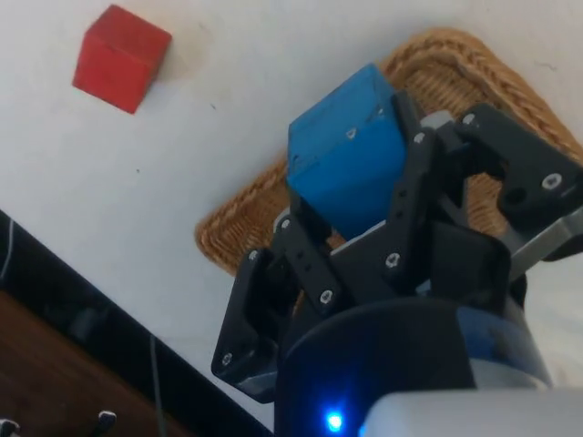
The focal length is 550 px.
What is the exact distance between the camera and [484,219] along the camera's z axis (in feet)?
1.546

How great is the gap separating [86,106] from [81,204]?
12.7 cm

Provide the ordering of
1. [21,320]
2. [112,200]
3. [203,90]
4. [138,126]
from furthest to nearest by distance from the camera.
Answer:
[21,320] > [112,200] > [138,126] > [203,90]

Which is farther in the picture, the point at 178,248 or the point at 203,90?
the point at 178,248

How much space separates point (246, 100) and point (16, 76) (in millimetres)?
199

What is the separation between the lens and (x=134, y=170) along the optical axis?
0.530m

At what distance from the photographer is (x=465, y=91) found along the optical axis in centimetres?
40.8

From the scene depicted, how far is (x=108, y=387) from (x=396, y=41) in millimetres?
739

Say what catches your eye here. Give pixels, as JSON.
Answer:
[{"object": "blue block", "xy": [346, 159]}]

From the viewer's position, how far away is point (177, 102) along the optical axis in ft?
1.536

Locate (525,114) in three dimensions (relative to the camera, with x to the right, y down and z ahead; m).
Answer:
(0.149, -0.074, 0.360)

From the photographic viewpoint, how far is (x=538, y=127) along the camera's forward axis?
1.201 feet

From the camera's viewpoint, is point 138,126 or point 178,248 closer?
point 138,126

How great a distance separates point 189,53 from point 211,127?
69 mm

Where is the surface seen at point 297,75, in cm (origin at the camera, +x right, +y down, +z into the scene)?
(0.3, -12.0, 43.3)

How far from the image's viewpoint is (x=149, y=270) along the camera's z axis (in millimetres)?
636

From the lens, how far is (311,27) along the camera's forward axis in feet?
1.329

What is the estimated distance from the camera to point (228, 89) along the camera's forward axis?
452 millimetres
